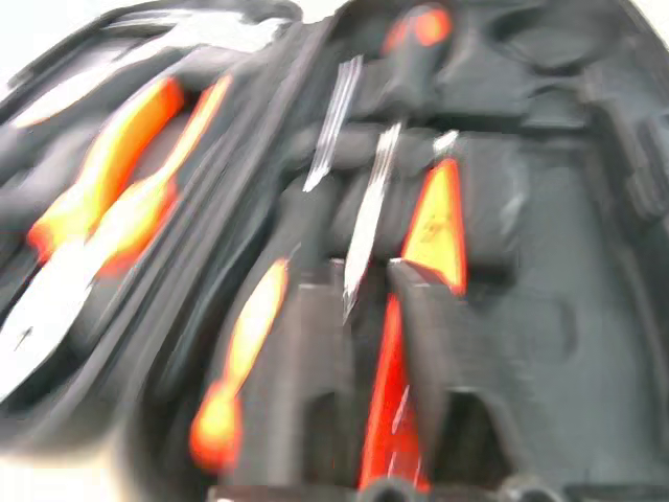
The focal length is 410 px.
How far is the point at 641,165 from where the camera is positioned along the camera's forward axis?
126 millimetres

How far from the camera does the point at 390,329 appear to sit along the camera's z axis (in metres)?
0.090

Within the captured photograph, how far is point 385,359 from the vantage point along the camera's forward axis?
3.34 inches

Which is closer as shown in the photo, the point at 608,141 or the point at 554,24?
the point at 608,141

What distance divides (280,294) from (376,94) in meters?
0.111

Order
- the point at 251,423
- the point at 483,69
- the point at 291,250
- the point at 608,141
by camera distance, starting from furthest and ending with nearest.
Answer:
the point at 483,69 → the point at 608,141 → the point at 291,250 → the point at 251,423

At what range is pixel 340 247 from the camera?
12.6 centimetres

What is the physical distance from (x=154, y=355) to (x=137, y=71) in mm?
148

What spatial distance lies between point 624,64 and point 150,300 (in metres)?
0.192

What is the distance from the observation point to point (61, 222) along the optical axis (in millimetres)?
135

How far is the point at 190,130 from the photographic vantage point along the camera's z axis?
0.510ft

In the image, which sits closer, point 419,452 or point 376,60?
point 419,452

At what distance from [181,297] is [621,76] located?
174 millimetres

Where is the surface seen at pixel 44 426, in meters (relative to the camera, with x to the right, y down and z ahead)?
(-0.067, 0.040, 0.095)

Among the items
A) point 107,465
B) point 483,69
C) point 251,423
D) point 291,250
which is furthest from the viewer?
point 483,69

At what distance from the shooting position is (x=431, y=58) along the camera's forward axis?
176mm

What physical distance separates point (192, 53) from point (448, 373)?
19.9 cm

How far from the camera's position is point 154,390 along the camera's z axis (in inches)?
3.83

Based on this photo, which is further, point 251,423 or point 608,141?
point 608,141

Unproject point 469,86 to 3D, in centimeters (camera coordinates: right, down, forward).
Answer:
(5.3, -6.6, 16.3)

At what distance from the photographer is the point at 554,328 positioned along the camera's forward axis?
11.5 centimetres

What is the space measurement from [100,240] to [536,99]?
16.3 cm

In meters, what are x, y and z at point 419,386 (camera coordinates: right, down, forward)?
(0.015, 0.023, 0.072)
